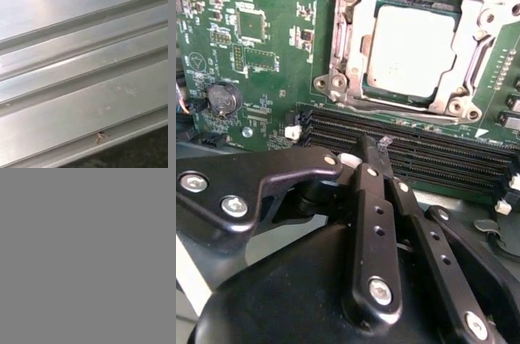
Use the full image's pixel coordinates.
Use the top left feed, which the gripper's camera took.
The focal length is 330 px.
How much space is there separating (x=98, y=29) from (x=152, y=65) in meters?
0.05

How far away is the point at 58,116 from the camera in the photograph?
8.98 inches

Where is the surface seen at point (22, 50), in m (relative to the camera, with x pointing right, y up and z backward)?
(-0.041, 0.023, -0.239)

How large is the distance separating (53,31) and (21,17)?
24mm

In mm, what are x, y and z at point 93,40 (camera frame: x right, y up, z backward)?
(8, 30, -239)

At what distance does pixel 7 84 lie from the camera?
234 millimetres

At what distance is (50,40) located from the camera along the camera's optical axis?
24.0cm

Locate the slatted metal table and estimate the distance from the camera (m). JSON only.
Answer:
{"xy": [85, 75], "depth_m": 0.234}

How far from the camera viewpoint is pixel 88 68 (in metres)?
0.23

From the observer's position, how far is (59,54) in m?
0.24

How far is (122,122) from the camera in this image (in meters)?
0.23

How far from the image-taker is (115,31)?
0.24m

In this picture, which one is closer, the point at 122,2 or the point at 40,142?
the point at 40,142

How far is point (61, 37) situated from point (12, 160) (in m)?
0.09

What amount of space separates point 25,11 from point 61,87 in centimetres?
6.0

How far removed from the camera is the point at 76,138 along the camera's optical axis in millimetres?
224
